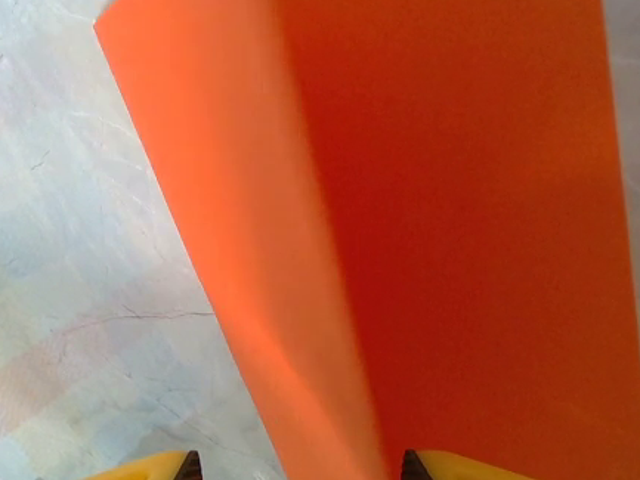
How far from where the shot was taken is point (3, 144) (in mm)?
174

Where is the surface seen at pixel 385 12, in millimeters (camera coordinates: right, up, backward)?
(9, 31, -80)

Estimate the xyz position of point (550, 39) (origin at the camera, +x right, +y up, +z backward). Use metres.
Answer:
(0.027, 0.024, -0.071)

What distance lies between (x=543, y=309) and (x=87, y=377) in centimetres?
19.6

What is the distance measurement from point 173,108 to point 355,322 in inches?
2.21

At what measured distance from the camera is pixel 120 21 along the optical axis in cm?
11.4

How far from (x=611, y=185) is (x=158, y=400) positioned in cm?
16.6

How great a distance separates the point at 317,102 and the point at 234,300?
0.060 metres

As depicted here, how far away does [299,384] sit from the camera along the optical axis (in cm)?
13.6

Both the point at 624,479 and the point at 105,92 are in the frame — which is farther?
the point at 105,92

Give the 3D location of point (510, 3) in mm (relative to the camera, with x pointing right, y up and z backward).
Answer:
(23, 28, -71)

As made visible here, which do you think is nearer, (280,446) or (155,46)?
(155,46)

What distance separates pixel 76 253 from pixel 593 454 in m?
0.152

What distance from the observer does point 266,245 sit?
11.9 centimetres

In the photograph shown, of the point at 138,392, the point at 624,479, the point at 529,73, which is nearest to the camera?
the point at 529,73

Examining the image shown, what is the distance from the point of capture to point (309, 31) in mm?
89

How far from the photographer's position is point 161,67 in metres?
0.113

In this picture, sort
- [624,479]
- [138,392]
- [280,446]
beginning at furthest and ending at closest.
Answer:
[138,392], [280,446], [624,479]

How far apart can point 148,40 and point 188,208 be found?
0.037 metres

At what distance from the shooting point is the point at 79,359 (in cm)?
22.6

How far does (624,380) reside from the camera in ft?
0.283

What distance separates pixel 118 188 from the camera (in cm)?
14.7

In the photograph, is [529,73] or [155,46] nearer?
[529,73]
